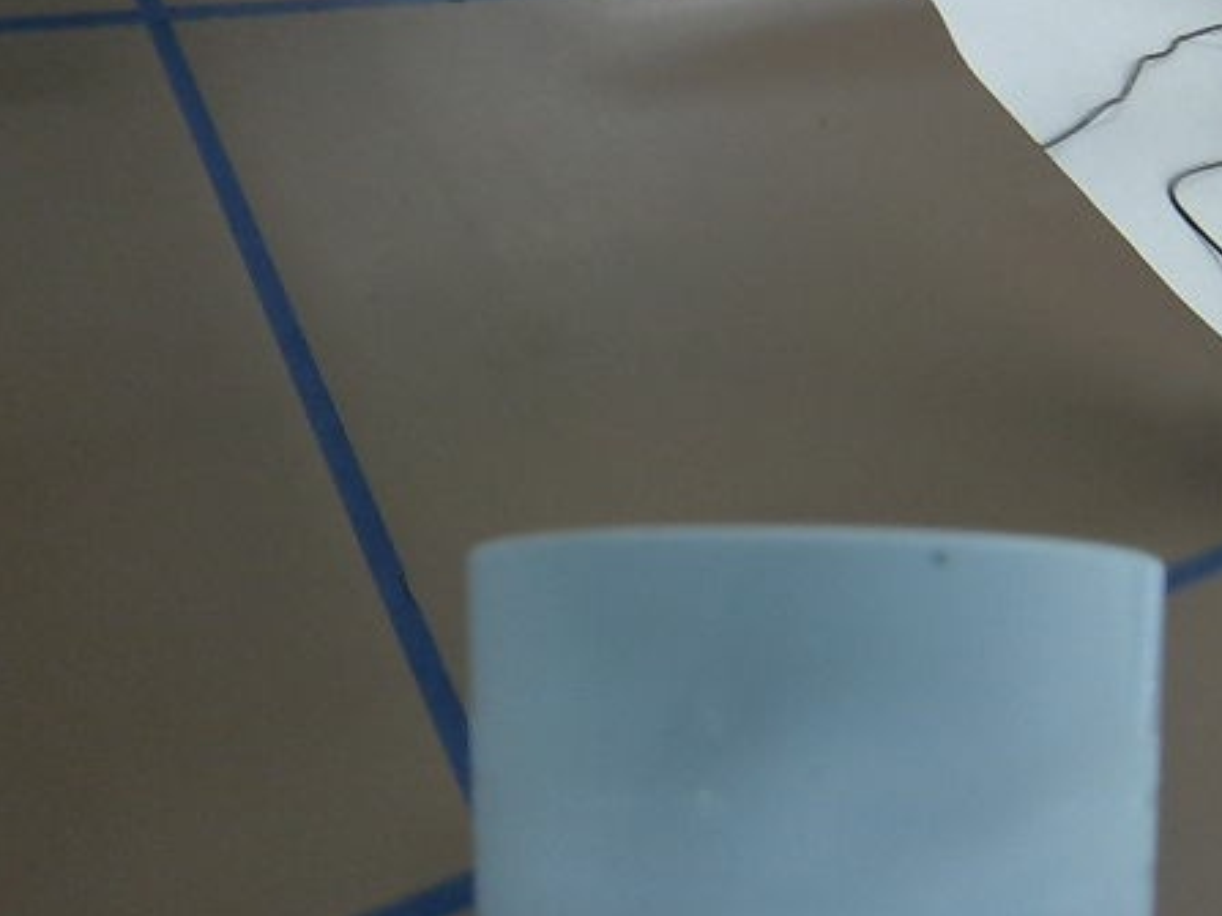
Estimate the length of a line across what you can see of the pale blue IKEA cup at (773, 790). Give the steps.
Physical size ≈ 6.2 cm
Opposite edges: (474, 790), (1155, 790)
Size in the image = 1155 - 474 = 681 px
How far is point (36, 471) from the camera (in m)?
0.391
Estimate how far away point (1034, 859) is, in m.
0.104
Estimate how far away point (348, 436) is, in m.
0.430
